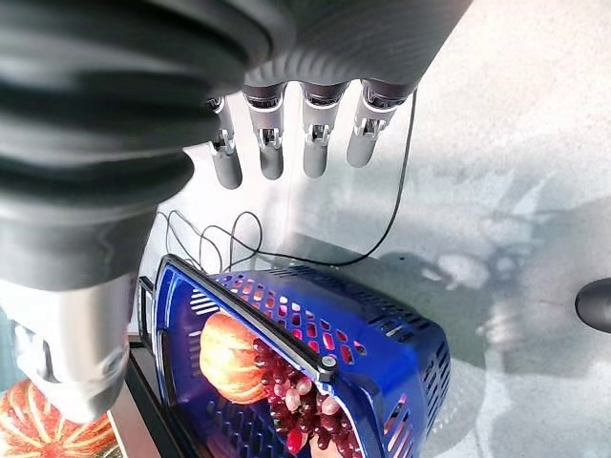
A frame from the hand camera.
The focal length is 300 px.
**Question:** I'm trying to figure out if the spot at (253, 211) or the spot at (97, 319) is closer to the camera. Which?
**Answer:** the spot at (97, 319)

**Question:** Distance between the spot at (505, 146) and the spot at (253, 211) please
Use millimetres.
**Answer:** 632 mm

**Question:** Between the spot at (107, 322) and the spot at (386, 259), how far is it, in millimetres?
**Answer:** 593 mm

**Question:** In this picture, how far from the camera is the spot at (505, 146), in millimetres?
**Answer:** 465 mm

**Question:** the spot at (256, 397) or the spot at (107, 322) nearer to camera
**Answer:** the spot at (107, 322)

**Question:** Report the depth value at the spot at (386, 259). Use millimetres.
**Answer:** 613 mm

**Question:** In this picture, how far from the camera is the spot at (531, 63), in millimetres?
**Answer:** 435 mm

